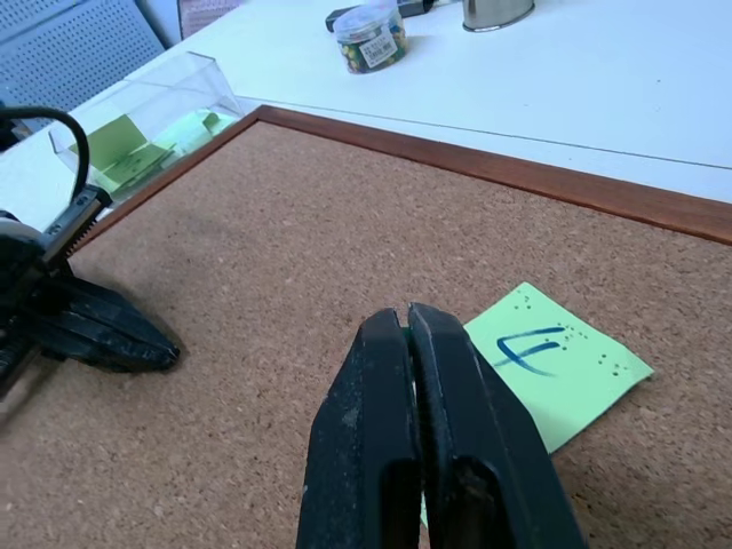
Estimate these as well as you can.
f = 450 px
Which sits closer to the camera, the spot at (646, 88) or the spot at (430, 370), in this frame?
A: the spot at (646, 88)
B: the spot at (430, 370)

B

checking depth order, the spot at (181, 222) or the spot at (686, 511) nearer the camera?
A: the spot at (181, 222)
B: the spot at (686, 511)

B

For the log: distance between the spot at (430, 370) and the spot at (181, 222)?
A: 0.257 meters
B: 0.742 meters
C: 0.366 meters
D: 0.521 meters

A

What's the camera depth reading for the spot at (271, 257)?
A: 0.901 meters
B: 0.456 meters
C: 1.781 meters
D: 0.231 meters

D

